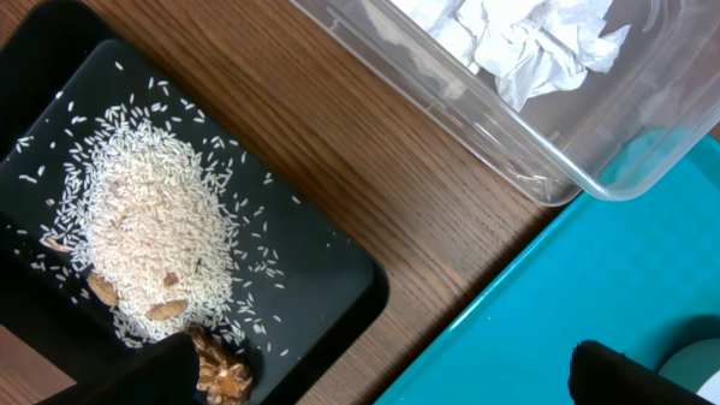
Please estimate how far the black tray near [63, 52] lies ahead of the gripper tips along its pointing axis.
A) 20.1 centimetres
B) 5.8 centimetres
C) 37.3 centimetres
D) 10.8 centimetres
A)
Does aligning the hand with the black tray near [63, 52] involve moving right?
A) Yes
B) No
B)
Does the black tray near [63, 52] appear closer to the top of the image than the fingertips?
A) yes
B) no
A)
